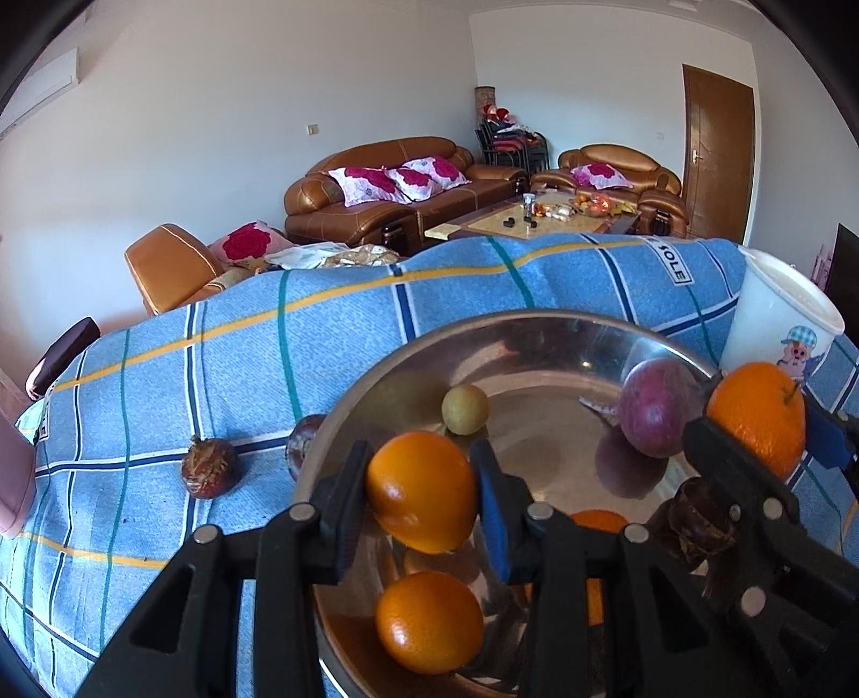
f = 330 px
Operator: Which way does the purple passion fruit at (658,407) slide in the picture if it's pulled away from the small yellow-green fruit at (465,409), left or right?
A: right B: left
Robot: A
Operator: To move the view from the purple passion fruit at (658,407) over to the small yellow-green fruit at (465,409), should the camera pan left or right?
A: right B: left
Robot: B
